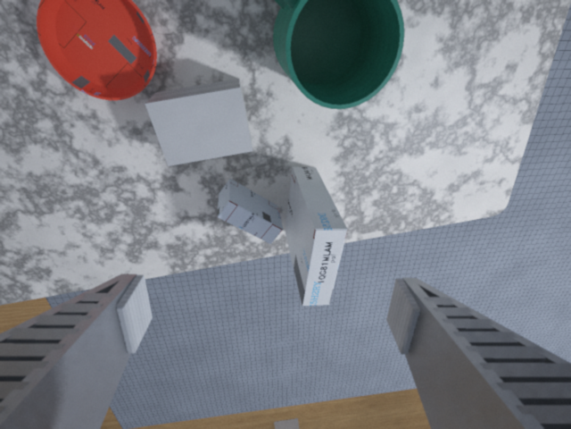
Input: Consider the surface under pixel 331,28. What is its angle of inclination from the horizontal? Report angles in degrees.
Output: 0 degrees
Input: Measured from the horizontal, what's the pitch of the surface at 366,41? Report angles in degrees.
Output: 90 degrees
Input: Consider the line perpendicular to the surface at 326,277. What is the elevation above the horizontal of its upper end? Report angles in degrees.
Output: 90 degrees
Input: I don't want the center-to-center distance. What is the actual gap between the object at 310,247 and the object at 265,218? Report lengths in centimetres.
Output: 1.1 cm
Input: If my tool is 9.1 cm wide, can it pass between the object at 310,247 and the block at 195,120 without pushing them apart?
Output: no
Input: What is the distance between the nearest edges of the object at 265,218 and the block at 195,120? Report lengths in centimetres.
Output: 3.9 cm
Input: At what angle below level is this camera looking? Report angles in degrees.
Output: 57 degrees
